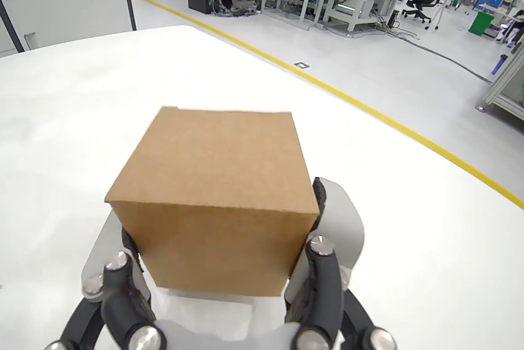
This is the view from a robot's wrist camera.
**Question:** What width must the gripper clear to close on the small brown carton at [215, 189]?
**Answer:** 7.8 centimetres

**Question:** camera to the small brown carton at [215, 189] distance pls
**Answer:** 8.5 centimetres

